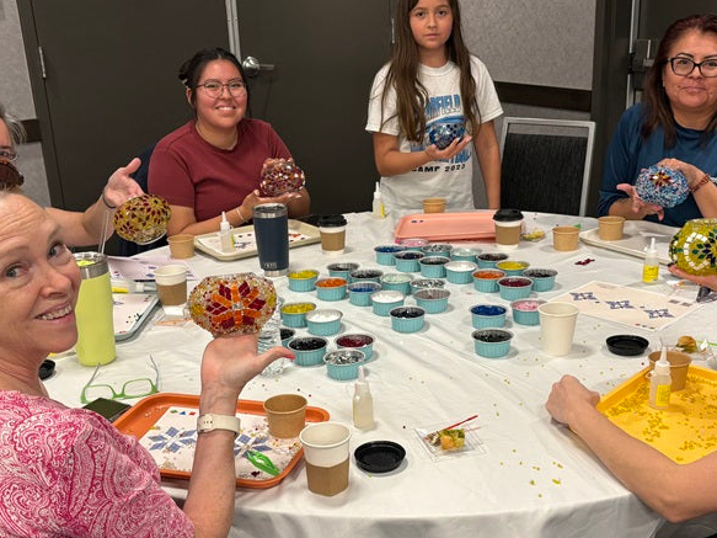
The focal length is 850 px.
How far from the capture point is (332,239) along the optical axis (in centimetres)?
265

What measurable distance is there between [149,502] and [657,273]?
1612 millimetres

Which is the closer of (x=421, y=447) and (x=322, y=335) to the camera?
(x=421, y=447)

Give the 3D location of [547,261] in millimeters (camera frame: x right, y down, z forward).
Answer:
(552, -20, 2482)

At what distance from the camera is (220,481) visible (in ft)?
4.14

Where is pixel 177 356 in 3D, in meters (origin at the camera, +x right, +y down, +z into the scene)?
(-0.41, 0.20, 1.93)

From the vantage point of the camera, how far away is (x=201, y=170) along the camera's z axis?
3.14 metres

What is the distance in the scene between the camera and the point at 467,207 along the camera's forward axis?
354cm

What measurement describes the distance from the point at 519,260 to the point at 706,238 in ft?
2.39

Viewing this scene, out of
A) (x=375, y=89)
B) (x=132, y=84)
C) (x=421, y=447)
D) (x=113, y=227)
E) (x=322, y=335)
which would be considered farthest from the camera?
(x=132, y=84)

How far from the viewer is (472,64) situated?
358 cm

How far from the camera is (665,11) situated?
452 centimetres

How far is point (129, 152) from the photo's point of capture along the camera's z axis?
471cm

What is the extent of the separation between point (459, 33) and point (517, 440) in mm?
2384

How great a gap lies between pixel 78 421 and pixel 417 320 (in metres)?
1.03

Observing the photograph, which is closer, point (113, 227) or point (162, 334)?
point (162, 334)

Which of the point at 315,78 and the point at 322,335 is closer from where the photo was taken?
the point at 322,335

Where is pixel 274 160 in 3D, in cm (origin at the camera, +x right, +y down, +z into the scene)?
(-28, -36, 287)

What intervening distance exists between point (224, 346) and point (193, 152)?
1838mm

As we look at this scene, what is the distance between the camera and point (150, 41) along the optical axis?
4.68 metres

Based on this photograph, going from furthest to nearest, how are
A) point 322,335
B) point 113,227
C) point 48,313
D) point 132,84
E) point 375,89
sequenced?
1. point 132,84
2. point 375,89
3. point 113,227
4. point 322,335
5. point 48,313

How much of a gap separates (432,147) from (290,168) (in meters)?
0.69

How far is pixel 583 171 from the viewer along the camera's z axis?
351 cm
